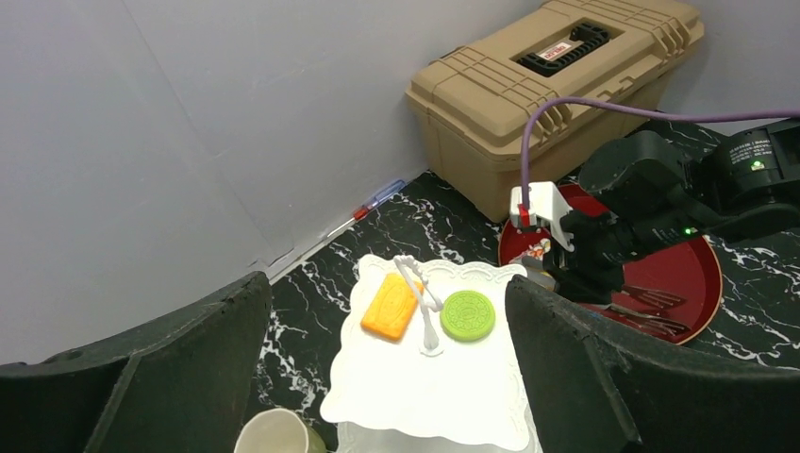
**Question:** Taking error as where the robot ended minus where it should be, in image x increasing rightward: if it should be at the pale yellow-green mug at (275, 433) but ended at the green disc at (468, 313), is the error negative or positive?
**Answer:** positive

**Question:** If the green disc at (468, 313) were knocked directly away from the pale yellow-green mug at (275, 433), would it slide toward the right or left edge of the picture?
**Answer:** right

